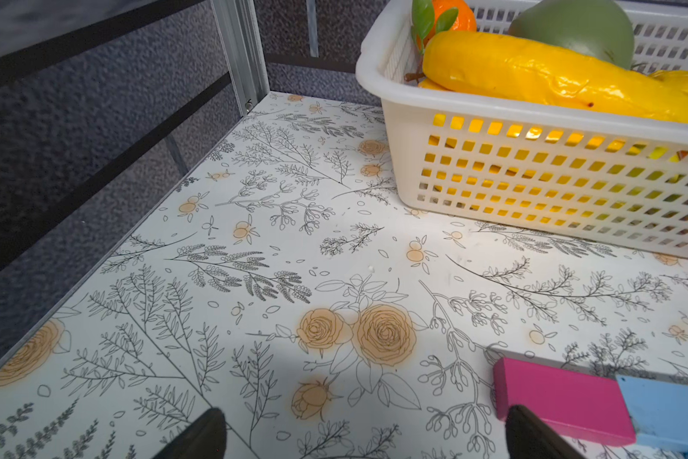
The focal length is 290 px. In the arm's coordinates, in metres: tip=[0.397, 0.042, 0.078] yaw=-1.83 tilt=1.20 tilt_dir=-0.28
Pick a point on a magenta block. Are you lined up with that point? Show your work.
Magenta block: at (565, 409)
Spot straight below the gripper: (358, 456)
Gap right in the image ≈ 0.104 m
Gap up in the image ≈ 0.016 m
Image right, in the arm's axes = (cos(yaw), sin(yaw)) = (cos(-1.83), sin(-1.83)) = (-0.256, -0.967)
Image up, in the arm's axes = (-sin(yaw), cos(yaw)) = (0.967, -0.256)
Move = gap right * image right + gap up * image up = 0.104 * (-0.256, -0.967) + 0.016 * (0.967, -0.256) = (-0.011, -0.105) m
New position = tip + move = (0.397, 0.042) + (-0.011, -0.105) = (0.386, -0.063) m
Length of the move = sqrt((-0.011)^2 + (-0.105)^2) = 0.106 m
Lined up (within 0.02 m)? 0.106 >= 0.02, so no
